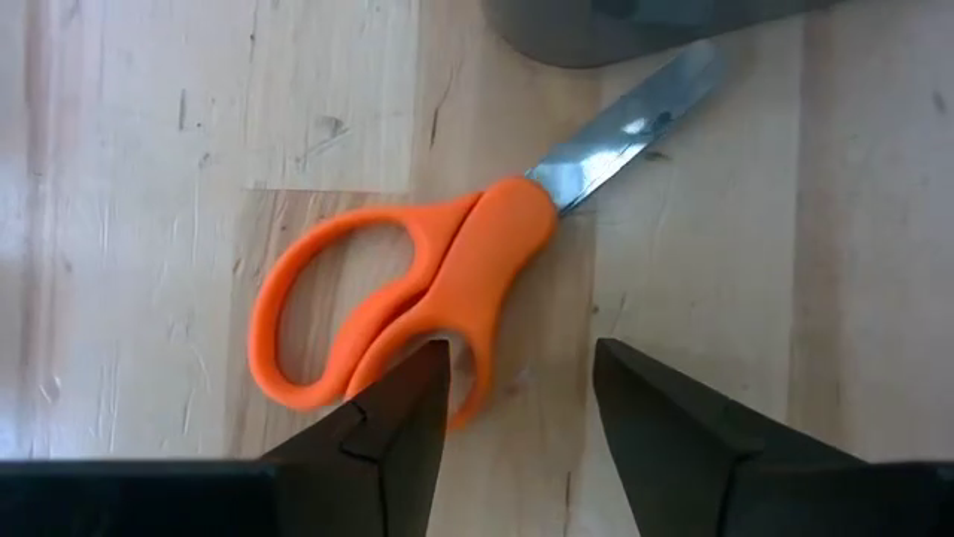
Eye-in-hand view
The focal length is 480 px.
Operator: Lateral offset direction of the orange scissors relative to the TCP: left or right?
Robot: left
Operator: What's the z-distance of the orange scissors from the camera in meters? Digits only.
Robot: 0.104
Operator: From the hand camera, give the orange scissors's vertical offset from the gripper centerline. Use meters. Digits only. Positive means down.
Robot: -0.028
